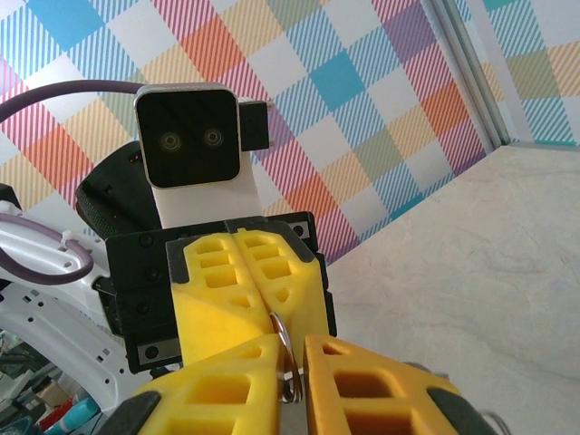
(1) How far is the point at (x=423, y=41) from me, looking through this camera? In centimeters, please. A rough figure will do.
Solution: The point at (x=423, y=41) is at a depth of 72 cm.
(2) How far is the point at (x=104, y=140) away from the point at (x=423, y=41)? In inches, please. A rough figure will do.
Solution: The actual distance between the point at (x=104, y=140) and the point at (x=423, y=41) is close to 26 in.
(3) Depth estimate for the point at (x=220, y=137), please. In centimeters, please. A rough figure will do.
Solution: Seen from the camera, the point at (x=220, y=137) lies at a depth of 16 cm.
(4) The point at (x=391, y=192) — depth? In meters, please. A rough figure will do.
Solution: From the viewpoint of this photo, the point at (x=391, y=192) is 0.79 m away.
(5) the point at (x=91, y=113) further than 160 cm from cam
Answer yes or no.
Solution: No
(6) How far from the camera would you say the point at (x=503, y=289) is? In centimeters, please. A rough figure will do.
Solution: The point at (x=503, y=289) is at a depth of 44 cm.
